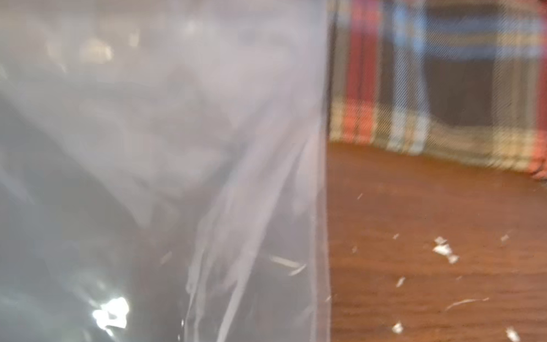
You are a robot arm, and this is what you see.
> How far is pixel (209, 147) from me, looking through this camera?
Its depth is about 19.9 centimeters.
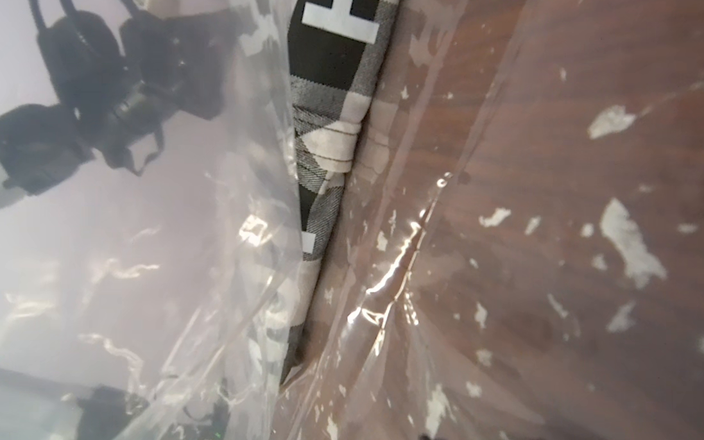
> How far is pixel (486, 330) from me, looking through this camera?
Its depth is about 10.8 centimeters.
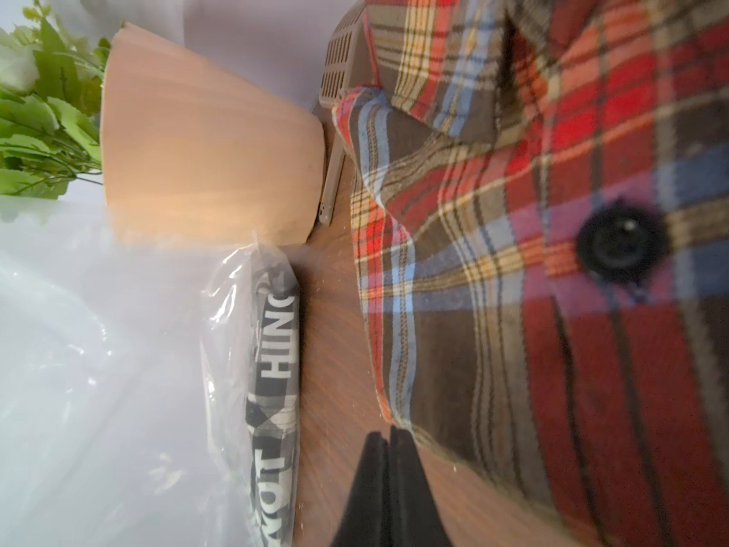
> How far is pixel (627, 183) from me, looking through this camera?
Its depth is about 6.6 centimeters.
